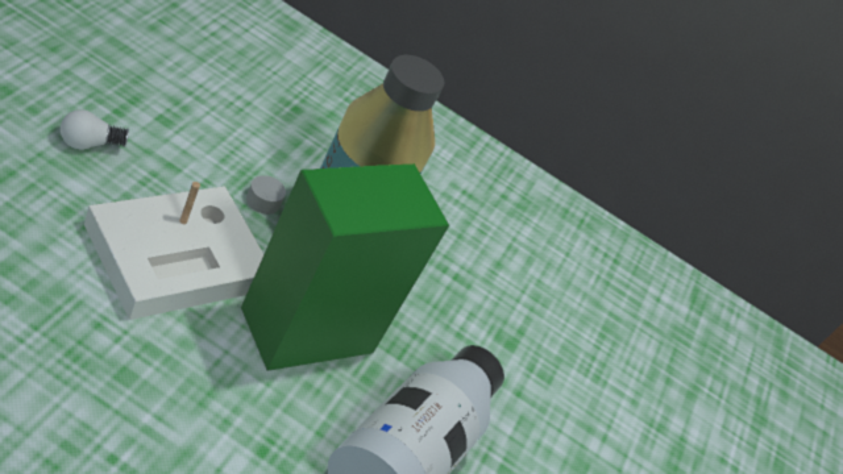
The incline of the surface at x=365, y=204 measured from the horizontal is 0 degrees.
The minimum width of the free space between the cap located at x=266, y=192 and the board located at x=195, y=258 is 0.018 m.
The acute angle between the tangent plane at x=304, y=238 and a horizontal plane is 90 degrees.
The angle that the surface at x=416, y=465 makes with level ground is 27 degrees.
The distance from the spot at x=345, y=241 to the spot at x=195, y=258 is 0.125 m.
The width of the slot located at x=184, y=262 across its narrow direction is 0.015 m.
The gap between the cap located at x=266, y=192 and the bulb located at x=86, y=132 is 0.075 m.
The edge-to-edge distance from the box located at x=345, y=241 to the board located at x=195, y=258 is 0.008 m.
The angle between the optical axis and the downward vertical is 49 degrees.
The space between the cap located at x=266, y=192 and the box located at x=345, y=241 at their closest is 0.065 m.
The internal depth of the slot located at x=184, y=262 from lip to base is 0.009 m.
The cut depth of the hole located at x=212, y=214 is 0.011 m.
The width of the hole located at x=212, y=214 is 0.014 m.
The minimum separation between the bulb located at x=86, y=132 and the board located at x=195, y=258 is 0.045 m.
